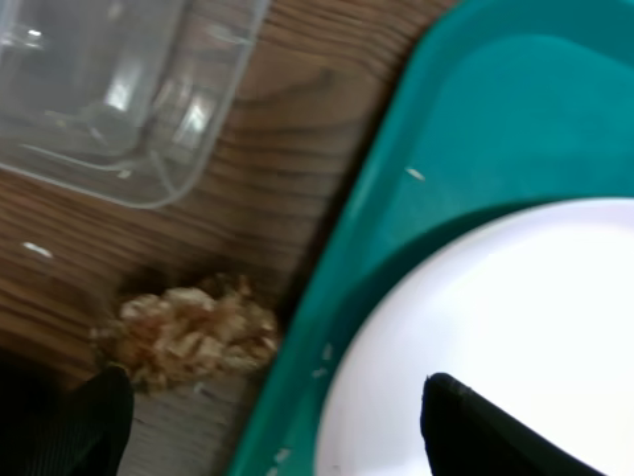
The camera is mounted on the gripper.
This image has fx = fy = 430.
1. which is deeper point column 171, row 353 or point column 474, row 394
Point column 171, row 353 is farther.
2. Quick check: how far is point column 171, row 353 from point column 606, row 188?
The distance is about 17.2 centimeters.
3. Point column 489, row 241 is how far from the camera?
Approximately 16.0 centimeters.
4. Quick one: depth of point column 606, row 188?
Depth: 16.8 centimeters.
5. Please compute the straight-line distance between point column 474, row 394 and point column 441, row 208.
Straight line: 9.2 centimeters.
